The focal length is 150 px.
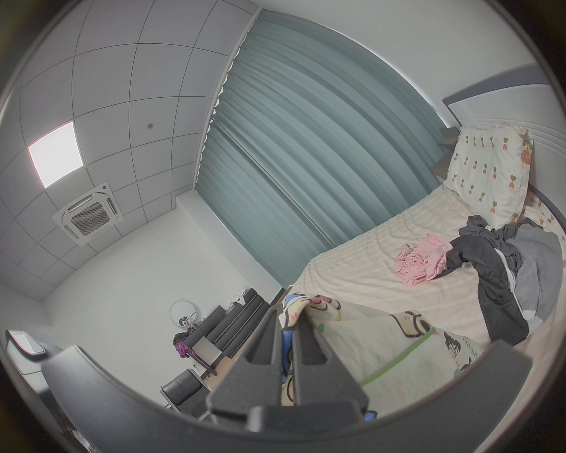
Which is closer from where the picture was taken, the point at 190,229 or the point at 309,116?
the point at 309,116

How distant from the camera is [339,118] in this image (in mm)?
1171

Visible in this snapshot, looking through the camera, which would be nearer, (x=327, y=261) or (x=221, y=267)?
(x=327, y=261)

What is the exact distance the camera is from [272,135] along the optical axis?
159.6 cm

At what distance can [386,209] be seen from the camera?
4.395ft

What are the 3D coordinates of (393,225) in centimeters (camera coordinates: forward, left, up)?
(100.7, -84.7, 0.8)

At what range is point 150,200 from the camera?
2194mm

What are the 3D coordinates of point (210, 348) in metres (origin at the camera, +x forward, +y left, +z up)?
(2.007, 1.216, -2.054)

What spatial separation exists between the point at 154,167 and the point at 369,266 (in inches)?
114.28

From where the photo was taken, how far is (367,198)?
4.592 feet

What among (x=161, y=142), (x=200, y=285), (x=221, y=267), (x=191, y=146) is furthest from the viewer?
(x=221, y=267)

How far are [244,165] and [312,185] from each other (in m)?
1.023

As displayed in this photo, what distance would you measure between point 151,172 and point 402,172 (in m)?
3.183

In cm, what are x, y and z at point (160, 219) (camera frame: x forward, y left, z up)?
(270.3, 259.5, 15.9)

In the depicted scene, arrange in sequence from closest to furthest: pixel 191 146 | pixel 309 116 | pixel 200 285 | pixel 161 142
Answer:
pixel 309 116
pixel 161 142
pixel 191 146
pixel 200 285

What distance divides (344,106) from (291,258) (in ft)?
6.966

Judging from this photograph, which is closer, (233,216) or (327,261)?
(327,261)

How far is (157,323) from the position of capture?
6.127 ft

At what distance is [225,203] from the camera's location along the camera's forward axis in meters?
2.690

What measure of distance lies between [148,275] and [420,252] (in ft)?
11.670

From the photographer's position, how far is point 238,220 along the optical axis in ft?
8.938

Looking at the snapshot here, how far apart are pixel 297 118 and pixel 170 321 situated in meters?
3.499

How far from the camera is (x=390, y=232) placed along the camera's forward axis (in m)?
0.984
